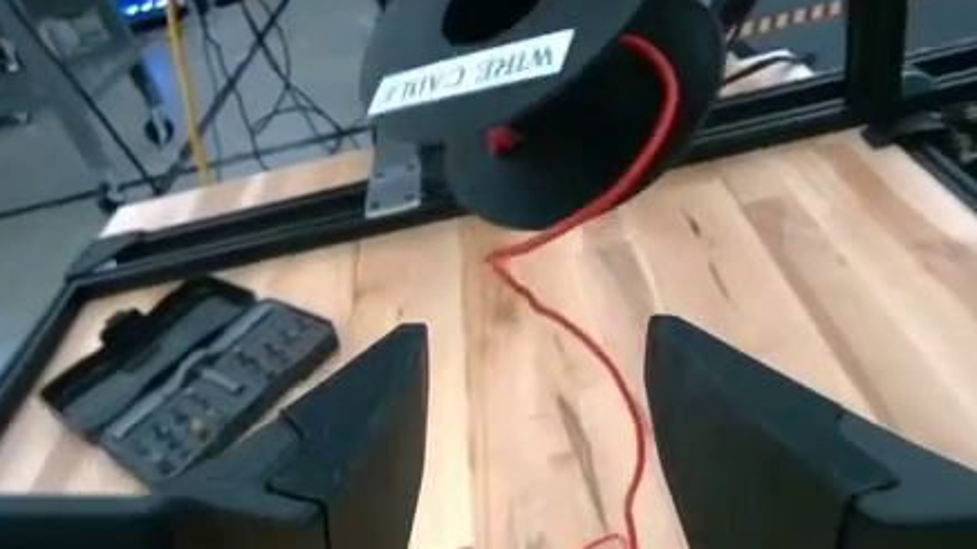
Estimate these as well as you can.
Q1. Report the horizontal and vertical correction that brings the gripper in line with the small black reel.
A. left 1 centimeter, then down 4 centimeters
B. left 1 centimeter, then up 4 centimeters
A1. B.

